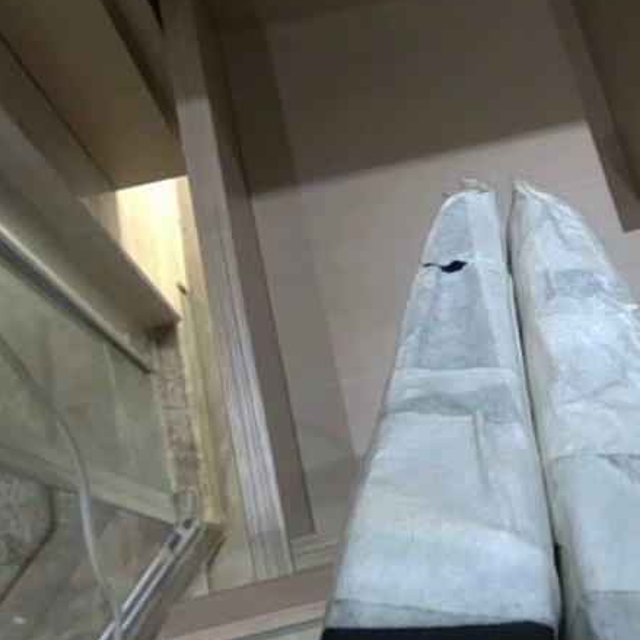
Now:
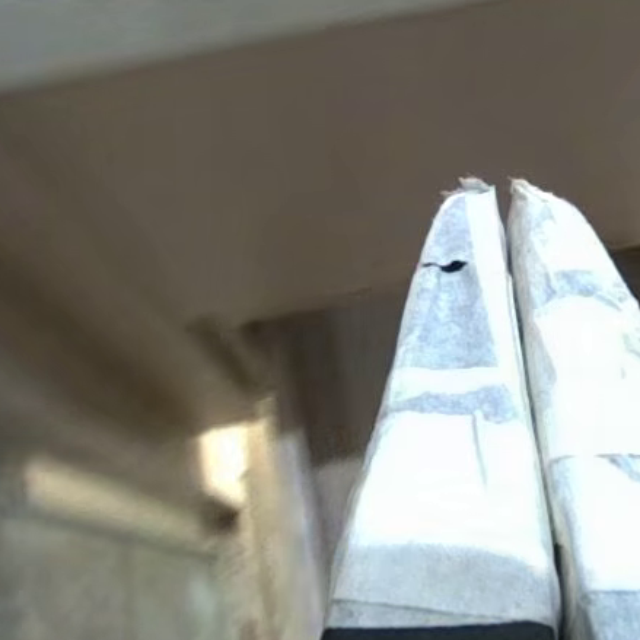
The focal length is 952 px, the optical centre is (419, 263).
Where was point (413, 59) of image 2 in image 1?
out of view
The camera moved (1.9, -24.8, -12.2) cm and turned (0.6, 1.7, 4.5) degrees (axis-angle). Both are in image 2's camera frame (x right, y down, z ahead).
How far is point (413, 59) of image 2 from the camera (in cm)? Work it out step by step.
Same point in image 1: out of view, so can't triangulate
Depth by eye ≈ 32.7 cm
